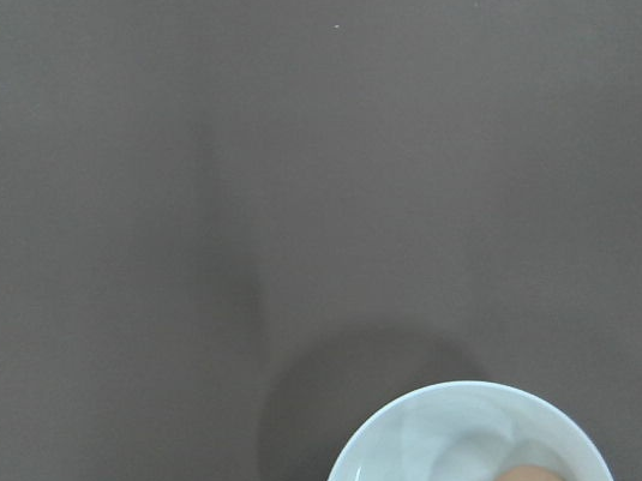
How far is the point at (287, 209) from where the picture was taken, in cm? Reply in plain English.

About 27.7 centimeters.

How far is the point at (220, 450) from where the picture was taken, in cm? Reply in plain English.

About 26.5 centimeters.

How far is the point at (66, 74) from where the picture was taken, in cm? Reply in plain English.

About 28.3 centimeters.

How far is the point at (27, 410) from where the picture was taken, in cm? Reply in plain English.

About 26.6 centimeters.

How far is the point at (271, 287) from where the picture was taken, in cm? Reply in plain English.

About 27.3 centimeters.

